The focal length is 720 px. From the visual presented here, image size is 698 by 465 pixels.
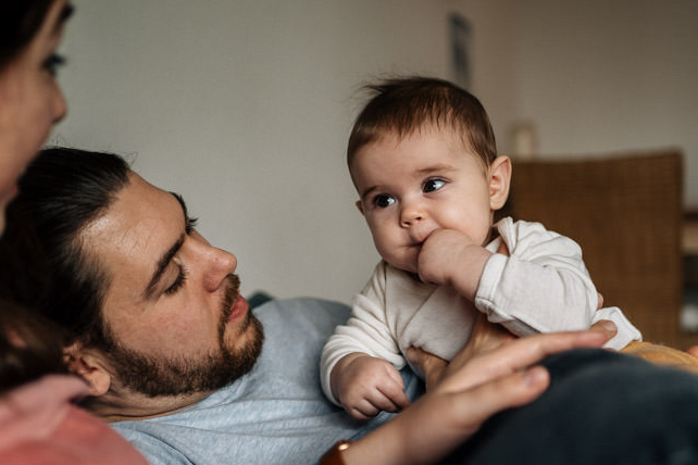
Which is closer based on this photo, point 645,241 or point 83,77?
point 83,77

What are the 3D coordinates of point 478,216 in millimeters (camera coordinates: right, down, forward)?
(189, -23, 1087)

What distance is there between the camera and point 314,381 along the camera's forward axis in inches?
47.8

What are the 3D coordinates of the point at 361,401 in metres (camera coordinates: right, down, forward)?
(0.02, 0.24, 1.02)

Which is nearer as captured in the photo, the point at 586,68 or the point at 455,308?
the point at 455,308

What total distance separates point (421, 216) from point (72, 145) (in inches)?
27.0

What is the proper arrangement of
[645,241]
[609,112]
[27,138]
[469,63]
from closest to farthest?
[27,138] → [645,241] → [469,63] → [609,112]

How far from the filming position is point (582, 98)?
4.53 metres

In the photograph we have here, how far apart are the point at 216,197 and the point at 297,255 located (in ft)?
1.39

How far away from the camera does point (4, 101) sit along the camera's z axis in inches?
23.3

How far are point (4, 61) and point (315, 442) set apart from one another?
70 cm

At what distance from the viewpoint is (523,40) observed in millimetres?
4603

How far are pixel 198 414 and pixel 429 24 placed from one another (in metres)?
2.38

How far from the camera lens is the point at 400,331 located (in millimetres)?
1142

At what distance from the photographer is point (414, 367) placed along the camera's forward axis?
1.13m

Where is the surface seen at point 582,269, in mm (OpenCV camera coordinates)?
(320, 53, 1034)

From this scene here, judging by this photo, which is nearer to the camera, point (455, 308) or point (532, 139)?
point (455, 308)

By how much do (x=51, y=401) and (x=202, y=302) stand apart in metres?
0.49

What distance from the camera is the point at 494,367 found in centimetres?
77

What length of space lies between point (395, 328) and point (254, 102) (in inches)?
37.2

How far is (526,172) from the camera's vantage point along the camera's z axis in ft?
8.39

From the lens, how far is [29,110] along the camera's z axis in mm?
614

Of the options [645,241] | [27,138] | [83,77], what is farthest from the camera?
[645,241]
